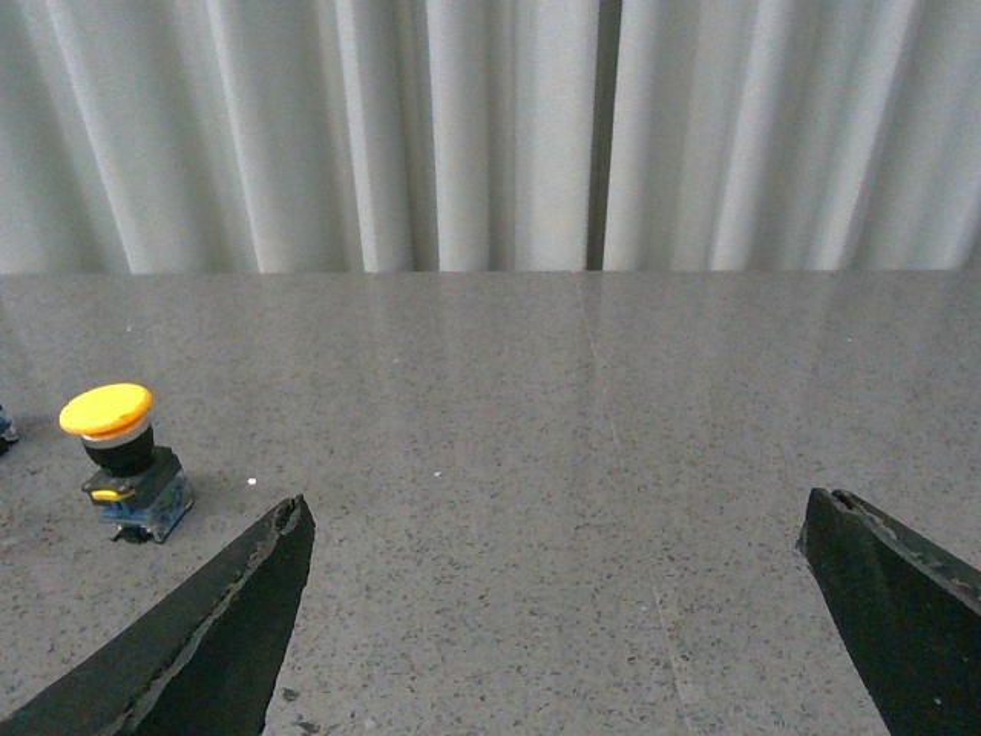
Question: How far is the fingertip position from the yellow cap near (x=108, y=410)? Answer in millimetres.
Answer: 267

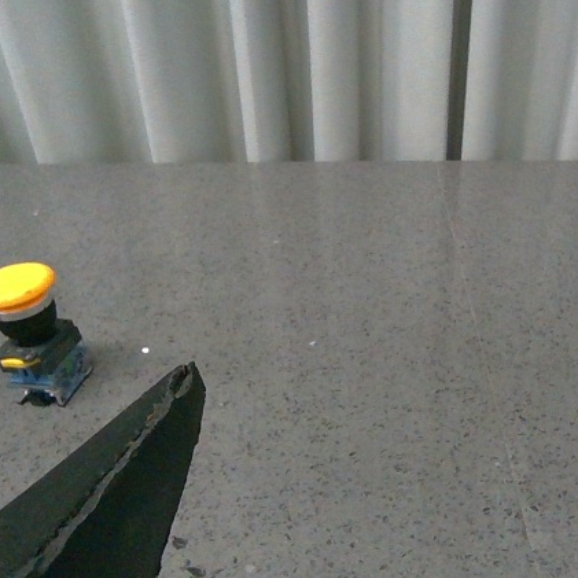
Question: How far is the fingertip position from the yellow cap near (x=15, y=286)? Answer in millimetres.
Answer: 268

